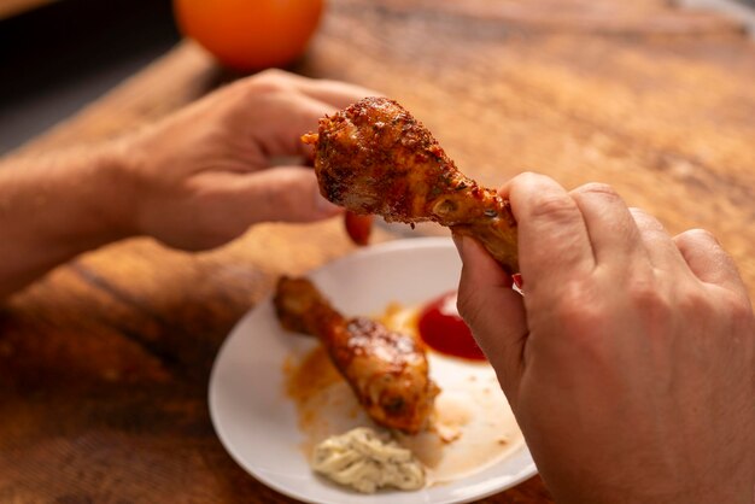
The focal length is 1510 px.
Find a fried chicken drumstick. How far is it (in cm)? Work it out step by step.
Location: (405, 176)
Edge pixels: (319, 128), (514, 239)
Apparent span = sqrt((514 - 319)**2 + (239 - 128)**2) = 224 px
Real span ~ 9.5 cm
Distance = focal length * real span / apparent span = 1510 * 9.5 / 224 = 64.0 cm
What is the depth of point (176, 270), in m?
0.911
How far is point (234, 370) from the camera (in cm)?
79.5
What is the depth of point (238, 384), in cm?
78.7
